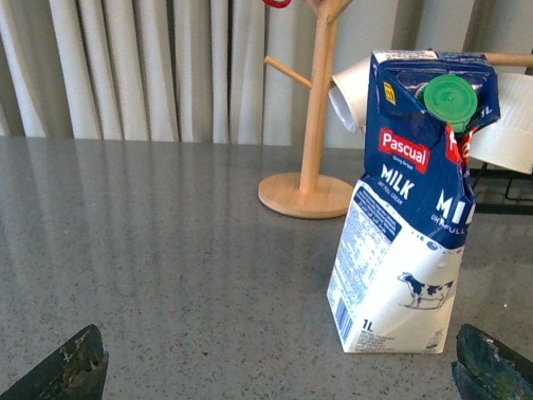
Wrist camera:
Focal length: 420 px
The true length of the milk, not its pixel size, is 19.3cm.
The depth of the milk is 24.5cm.
